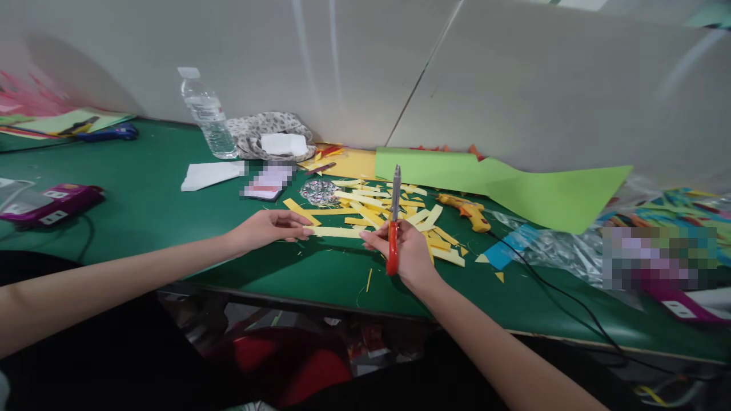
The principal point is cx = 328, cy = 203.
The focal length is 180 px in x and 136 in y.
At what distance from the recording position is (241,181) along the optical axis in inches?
15.48

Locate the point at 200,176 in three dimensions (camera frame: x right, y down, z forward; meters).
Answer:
(-0.289, -0.081, 0.403)

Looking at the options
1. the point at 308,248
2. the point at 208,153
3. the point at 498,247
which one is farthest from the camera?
the point at 208,153

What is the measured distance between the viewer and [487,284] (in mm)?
294

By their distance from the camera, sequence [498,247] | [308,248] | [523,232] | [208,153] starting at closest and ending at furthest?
1. [308,248]
2. [498,247]
3. [523,232]
4. [208,153]

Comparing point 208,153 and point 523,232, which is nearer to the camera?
point 523,232

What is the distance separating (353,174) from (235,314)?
881mm

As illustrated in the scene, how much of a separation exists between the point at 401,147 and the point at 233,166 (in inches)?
20.20

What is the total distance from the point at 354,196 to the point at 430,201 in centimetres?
19.3

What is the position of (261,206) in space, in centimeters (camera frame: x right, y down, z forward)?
(-13.7, 0.7, 36.5)

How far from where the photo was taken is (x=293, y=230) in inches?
10.28

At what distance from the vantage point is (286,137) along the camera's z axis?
513 millimetres

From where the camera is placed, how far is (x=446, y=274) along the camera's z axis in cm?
29.7

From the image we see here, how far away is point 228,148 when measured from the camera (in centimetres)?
46.9

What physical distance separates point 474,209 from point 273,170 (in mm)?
474

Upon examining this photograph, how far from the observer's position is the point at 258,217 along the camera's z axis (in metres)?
0.256

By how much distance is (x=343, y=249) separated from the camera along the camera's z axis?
0.303 metres

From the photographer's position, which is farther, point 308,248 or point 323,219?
point 323,219

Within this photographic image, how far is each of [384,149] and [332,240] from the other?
1.464 ft

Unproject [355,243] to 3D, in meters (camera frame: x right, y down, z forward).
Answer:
(0.047, 0.093, 0.316)

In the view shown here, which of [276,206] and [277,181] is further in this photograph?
[277,181]

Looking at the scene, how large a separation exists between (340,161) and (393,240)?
1.267ft

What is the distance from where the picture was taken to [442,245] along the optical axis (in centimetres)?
32.7
